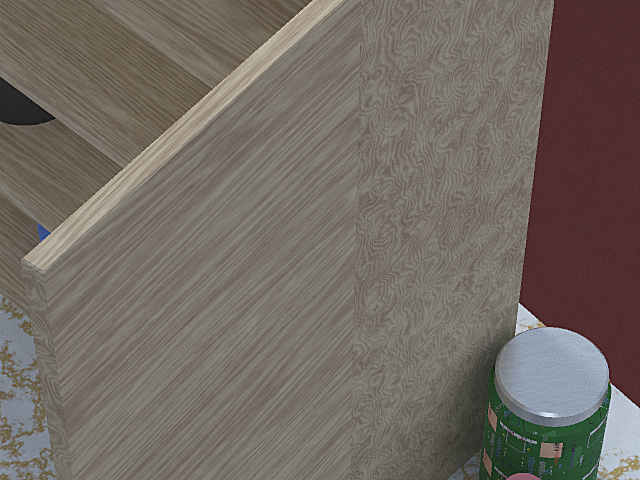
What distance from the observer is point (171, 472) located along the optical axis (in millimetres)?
1184

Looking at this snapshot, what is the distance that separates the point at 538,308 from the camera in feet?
8.563

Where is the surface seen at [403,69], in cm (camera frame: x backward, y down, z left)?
(-118.5, -9.7, -4.7)

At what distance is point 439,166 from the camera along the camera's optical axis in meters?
1.286

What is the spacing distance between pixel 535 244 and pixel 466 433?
113.7 centimetres

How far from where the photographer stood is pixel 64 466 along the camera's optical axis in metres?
1.085

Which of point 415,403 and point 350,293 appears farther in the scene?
point 415,403

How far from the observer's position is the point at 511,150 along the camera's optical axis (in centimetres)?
135.2

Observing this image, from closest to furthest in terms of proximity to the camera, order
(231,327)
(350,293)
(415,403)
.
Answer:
(231,327) < (350,293) < (415,403)

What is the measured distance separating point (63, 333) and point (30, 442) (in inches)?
24.37

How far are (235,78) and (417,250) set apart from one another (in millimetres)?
313

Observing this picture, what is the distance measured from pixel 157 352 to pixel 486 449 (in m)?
0.484

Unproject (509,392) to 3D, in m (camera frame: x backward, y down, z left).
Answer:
(-1.459, 0.106, -0.132)

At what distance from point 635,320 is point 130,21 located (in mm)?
1422

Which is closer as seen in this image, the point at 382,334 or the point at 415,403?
the point at 382,334

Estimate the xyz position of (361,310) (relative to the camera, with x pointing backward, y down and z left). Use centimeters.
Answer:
(-131.4, 4.4, -2.6)

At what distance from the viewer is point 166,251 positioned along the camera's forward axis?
1.053 m

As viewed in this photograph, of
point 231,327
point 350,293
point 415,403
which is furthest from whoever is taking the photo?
point 415,403

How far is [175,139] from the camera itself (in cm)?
101.8

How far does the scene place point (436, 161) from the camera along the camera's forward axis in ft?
4.198

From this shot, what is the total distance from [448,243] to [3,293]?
1.584 feet

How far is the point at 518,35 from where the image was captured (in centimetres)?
127.0
